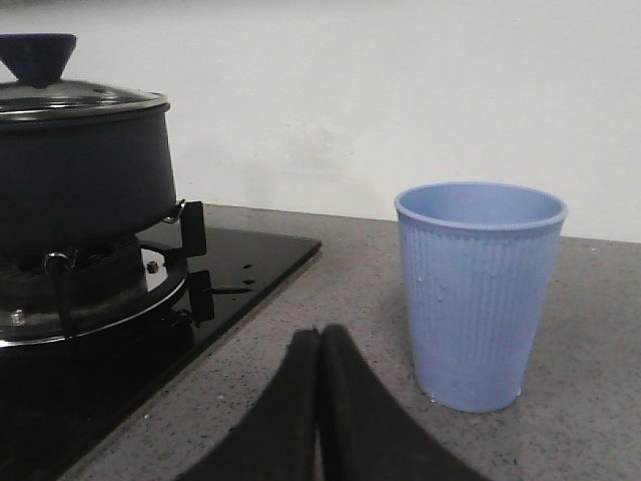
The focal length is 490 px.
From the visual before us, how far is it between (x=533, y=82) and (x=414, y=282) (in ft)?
1.08

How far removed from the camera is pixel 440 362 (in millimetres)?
248

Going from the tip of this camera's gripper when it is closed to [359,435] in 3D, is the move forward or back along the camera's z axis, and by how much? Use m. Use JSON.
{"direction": "back", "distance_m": 0.046}

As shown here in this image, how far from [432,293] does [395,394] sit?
0.07 m

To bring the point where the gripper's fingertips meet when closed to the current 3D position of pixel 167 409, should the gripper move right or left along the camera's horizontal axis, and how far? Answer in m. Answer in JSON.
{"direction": "left", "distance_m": 0.086}

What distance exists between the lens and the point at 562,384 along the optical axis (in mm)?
276

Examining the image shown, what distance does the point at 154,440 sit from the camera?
247mm

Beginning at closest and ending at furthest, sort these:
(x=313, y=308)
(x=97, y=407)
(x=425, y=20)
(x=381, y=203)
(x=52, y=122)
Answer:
1. (x=97, y=407)
2. (x=52, y=122)
3. (x=313, y=308)
4. (x=425, y=20)
5. (x=381, y=203)

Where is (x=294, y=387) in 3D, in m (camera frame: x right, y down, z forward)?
(-0.005, 0.027, 0.085)

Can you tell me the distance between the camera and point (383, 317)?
357 millimetres

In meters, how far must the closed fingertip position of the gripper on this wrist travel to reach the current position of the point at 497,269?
0.12

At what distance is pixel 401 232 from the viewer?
24.5cm

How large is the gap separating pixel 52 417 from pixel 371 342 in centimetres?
18.6

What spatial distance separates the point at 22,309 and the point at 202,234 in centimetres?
14.5

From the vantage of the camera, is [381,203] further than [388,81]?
Yes

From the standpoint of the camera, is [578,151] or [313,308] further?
[578,151]

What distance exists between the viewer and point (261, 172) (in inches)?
24.53

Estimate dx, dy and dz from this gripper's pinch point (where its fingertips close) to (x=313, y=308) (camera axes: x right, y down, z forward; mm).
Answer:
(-8, 28, 256)

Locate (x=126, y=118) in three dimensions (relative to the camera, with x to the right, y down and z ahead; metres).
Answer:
(-0.130, -0.073, 0.324)

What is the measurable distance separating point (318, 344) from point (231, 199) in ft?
1.86

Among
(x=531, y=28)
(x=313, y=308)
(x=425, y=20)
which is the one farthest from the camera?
(x=425, y=20)

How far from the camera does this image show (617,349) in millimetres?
309

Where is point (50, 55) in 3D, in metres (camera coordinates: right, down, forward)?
(-0.190, -0.121, 0.344)

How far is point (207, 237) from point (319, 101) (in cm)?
20.4

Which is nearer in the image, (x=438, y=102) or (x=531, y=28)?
(x=531, y=28)

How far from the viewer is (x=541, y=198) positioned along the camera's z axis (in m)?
0.25

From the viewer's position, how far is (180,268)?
1.370ft
